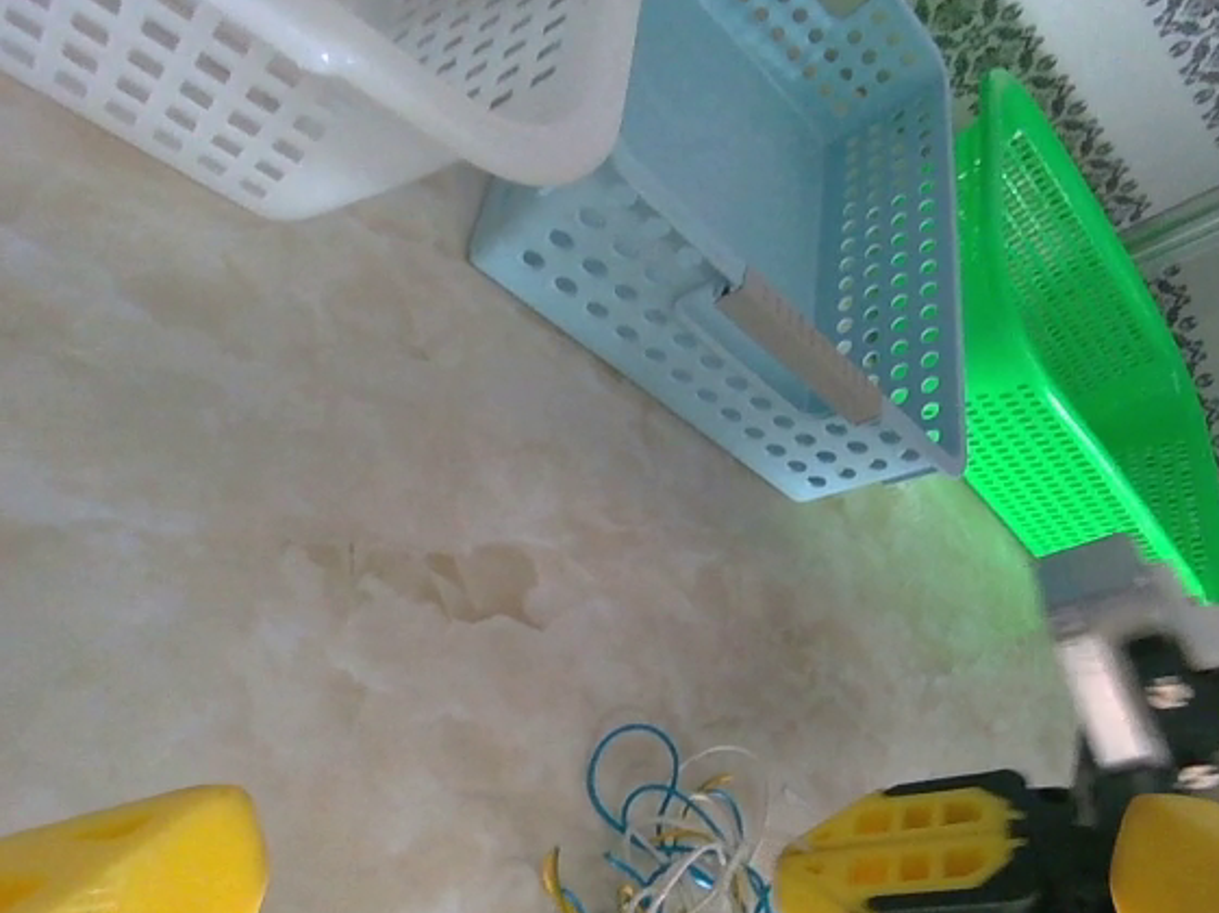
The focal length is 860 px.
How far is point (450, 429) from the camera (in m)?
0.274
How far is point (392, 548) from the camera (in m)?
0.248
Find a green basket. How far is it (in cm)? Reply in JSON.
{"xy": [1050, 281], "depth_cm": 65.2}
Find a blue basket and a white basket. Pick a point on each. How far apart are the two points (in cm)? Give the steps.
Blue basket: at (778, 177), depth ≈ 47.6 cm
White basket: at (300, 103), depth ≈ 18.1 cm
Offset in the image plane ≈ 17.1 cm
Depth offset = 47.6 − 18.1 = 29.5 cm
Distance = √(offset in the image plane² + depth offset²) = √(17.1² + 29.5²) = 34.1 cm
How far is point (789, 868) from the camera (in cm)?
22.4
